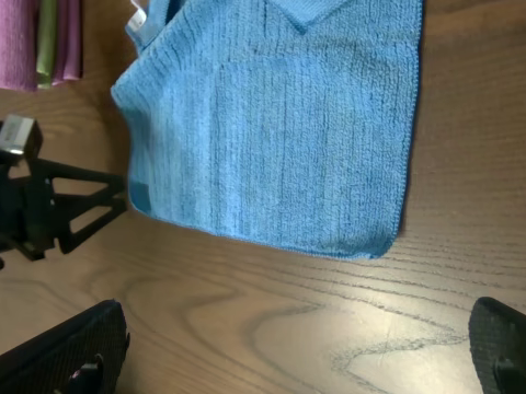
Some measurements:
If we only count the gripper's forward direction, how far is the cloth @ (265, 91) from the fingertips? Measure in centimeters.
22.5 centimeters more.

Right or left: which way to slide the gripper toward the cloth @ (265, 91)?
Left for the cloth @ (265, 91).

